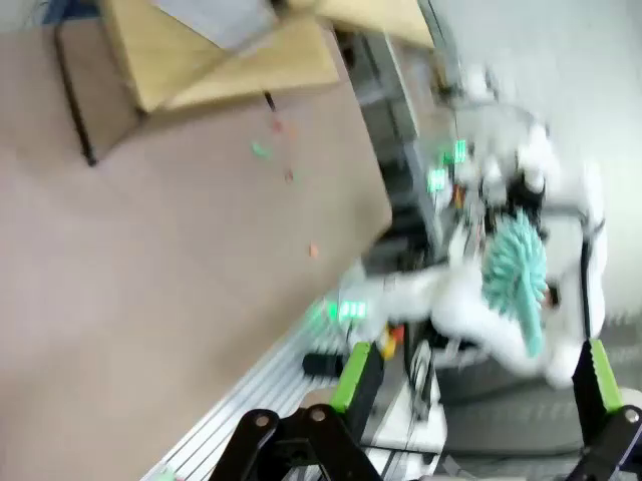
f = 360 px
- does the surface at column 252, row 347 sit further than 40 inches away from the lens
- No
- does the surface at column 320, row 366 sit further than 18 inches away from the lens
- Yes
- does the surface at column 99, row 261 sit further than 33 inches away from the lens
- No
